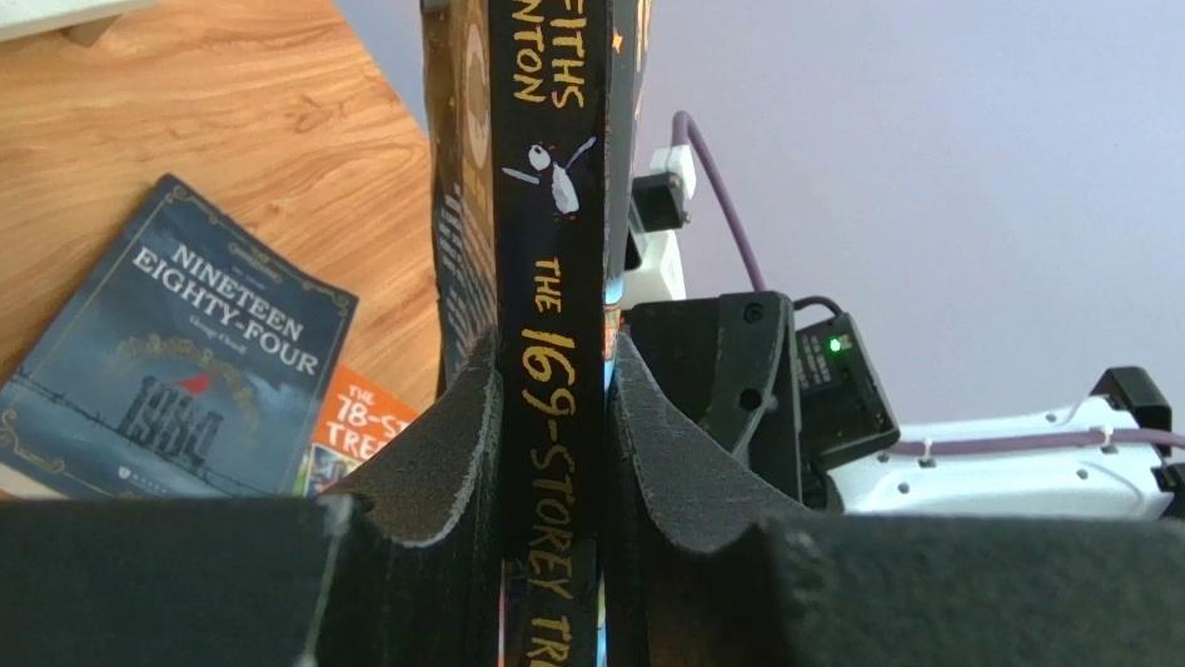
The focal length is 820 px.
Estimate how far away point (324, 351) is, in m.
0.511
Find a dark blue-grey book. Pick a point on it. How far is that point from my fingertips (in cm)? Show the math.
Where the fingertips would meet: pixel (559, 351), depth: about 14.9 cm
Dark blue-grey book: pixel (159, 401), depth: about 41.0 cm
Ahead = object depth - fingertip depth = 41.0 - 14.9 = 26.1 cm
Right of the fingertips: about -20.4 cm
Down from the fingertips: about 5.9 cm
Total distance = sqrt(ahead^2 + right^2 + down^2) = sqrt(26.1^2 + (-20.4)^2 + 5.9^2) = 33.6 cm
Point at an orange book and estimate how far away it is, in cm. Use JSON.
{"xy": [366, 417], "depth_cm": 51.2}
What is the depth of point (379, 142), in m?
0.748
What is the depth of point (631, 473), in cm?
8.5
